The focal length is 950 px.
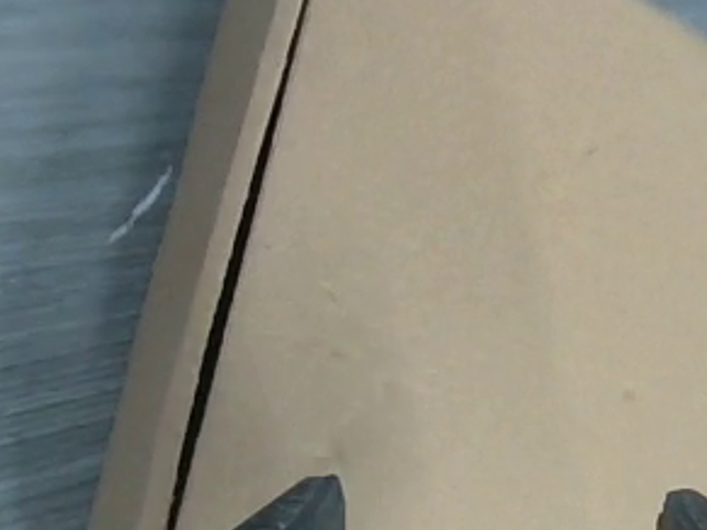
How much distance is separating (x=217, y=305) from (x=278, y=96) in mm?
45

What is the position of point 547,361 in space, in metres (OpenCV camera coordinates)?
(0.047, 0.023, 0.228)

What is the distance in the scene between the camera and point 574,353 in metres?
0.231

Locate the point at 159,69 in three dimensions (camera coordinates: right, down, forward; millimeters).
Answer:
(-48, -49, 263)

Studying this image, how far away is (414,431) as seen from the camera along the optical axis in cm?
21.1

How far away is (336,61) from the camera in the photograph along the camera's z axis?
0.212 metres

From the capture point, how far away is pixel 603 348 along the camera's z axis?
23.5 cm

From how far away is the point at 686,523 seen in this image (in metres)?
0.118

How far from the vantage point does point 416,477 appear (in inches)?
8.28

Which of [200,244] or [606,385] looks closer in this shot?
[200,244]

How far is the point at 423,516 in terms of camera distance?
21.0cm

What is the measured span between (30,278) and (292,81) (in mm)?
86

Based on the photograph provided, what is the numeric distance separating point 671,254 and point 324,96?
102 mm

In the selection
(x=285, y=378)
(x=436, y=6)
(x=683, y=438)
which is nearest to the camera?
(x=285, y=378)

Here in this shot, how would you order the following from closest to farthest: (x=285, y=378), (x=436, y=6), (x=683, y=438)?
1. (x=285, y=378)
2. (x=436, y=6)
3. (x=683, y=438)

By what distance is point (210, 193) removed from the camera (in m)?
0.213

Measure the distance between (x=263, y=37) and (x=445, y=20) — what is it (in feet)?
0.141

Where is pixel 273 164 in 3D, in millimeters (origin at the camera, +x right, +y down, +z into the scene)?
(-16, -20, 204)

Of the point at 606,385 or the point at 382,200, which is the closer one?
the point at 382,200

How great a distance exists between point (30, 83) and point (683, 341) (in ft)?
0.578

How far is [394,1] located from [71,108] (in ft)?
0.286

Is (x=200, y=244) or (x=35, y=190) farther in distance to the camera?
(x=35, y=190)

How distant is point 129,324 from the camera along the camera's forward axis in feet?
0.833
